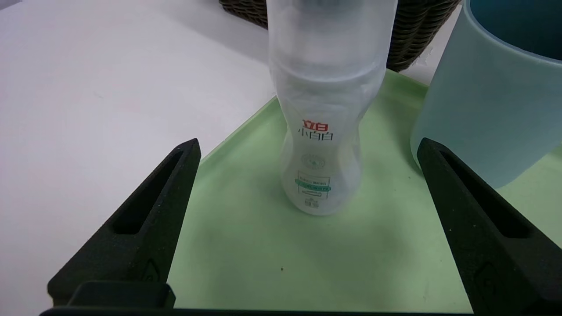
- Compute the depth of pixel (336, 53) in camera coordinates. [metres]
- ~0.09 m.
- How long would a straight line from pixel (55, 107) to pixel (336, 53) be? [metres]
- ~0.28 m.
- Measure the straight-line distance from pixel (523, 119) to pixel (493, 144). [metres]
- ~0.02 m.
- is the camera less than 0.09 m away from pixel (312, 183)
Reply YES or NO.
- NO.
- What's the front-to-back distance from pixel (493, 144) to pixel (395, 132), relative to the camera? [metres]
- ~0.09 m.
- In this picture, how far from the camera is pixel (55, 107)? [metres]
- ~0.26 m.
